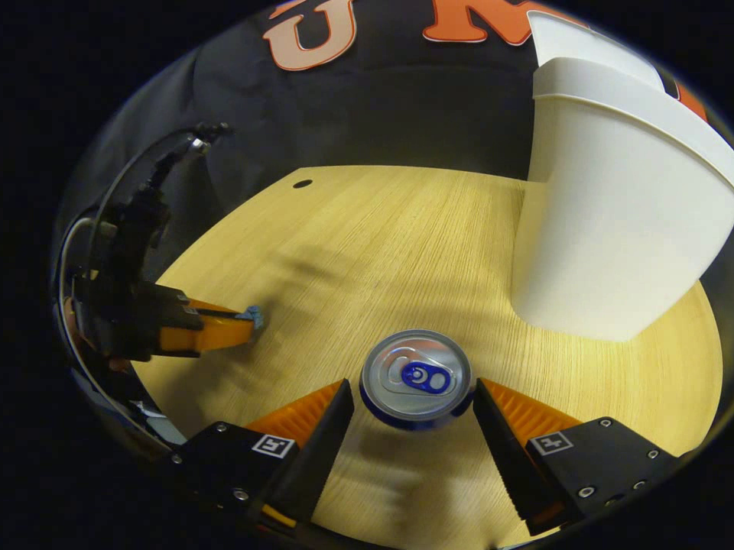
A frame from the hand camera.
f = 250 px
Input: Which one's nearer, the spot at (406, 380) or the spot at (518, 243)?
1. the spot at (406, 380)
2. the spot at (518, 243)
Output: 1
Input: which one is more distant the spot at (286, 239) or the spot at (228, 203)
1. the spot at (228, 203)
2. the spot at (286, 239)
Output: 1
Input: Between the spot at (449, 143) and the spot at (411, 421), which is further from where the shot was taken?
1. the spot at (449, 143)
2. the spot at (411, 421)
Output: 1
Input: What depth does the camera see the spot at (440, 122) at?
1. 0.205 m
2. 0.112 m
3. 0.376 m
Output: 3
